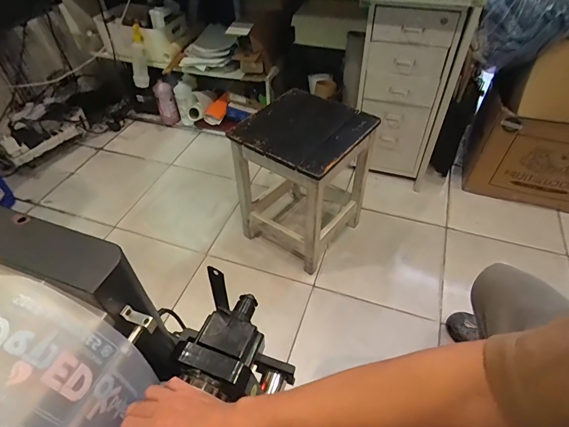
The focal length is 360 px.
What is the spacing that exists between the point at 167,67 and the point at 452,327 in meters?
1.470

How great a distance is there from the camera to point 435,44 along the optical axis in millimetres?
1097

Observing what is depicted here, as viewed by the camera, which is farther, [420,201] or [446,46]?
[420,201]

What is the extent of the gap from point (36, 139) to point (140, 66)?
553mm

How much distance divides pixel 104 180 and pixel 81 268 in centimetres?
116.1

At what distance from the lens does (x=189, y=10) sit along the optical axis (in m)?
1.601

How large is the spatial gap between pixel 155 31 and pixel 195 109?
0.349m

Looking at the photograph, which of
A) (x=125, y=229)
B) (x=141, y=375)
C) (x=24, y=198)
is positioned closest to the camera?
(x=141, y=375)

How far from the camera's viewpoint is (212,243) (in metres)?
1.269

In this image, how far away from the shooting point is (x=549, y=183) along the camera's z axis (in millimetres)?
1247

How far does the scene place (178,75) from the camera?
1.683 m

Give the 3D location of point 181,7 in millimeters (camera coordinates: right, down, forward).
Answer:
(-459, -914, 1585)

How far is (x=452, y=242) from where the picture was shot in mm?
1325

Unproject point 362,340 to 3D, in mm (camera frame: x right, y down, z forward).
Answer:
(242, 392, 1100)

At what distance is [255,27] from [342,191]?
2.530 ft

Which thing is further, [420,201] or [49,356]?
[420,201]

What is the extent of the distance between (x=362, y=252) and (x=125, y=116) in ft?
4.533

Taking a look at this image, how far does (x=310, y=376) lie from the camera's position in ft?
3.577

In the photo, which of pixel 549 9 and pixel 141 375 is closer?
pixel 141 375

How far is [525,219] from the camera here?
1314mm

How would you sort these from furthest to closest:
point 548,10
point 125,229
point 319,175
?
point 125,229, point 548,10, point 319,175

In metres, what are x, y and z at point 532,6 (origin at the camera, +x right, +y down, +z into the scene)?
(0.715, -0.597, 1.027)

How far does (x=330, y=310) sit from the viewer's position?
3.690 ft
